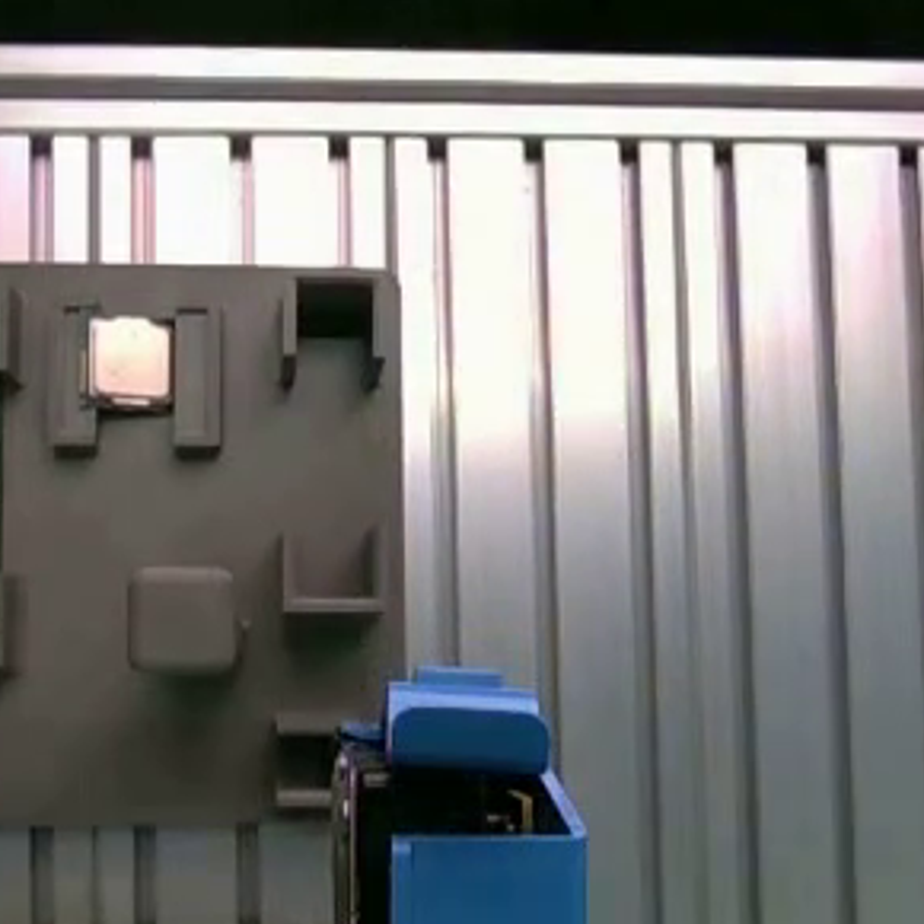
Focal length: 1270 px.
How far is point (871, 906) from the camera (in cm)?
50.4
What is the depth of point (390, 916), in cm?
12.8
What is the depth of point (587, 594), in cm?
50.3
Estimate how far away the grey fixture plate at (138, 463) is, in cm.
49.3
